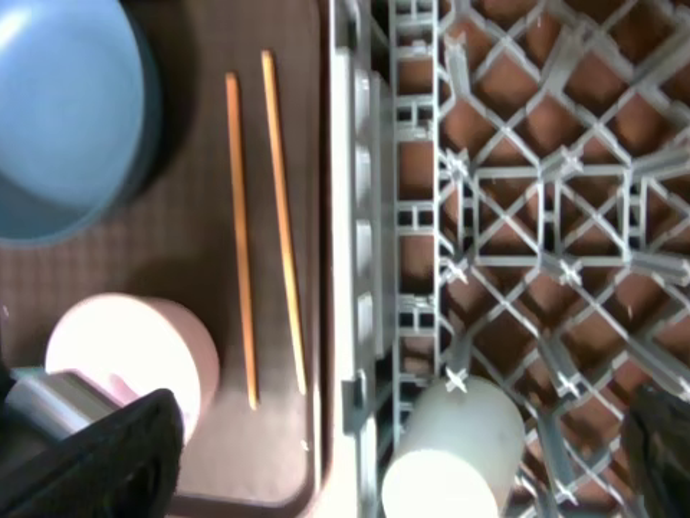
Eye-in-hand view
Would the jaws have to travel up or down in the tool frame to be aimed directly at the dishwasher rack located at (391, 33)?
You'd move up.

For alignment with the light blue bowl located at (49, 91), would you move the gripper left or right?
Easy: left.

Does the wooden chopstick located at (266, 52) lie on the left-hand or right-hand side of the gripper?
For the wooden chopstick located at (266, 52), it's left.

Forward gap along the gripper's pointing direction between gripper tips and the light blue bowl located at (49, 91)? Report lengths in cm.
Looks like 30.5 cm.

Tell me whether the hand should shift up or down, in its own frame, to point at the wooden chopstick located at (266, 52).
You'd move up.

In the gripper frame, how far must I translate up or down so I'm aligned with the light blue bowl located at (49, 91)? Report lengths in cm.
Go 3.9 cm up.

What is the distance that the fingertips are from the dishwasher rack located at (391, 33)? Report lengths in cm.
26.7 cm from the fingertips.

